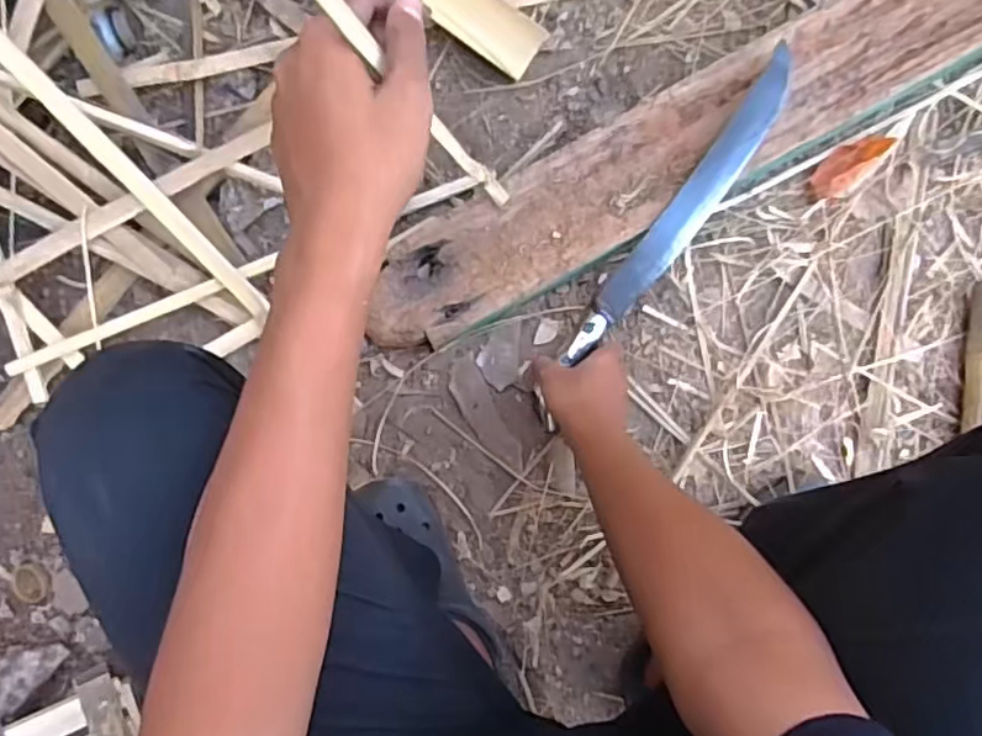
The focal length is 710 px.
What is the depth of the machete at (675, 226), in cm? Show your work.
Endpoints: (792, 66), (568, 368)
Real size ≈ 35.8 cm
Apparent size = √((792 - 568)² + (368 - 66)²) = 376 px
Depth = focal length · real size / apparent size = 710 · 35.8 / 376 = 67.6 cm
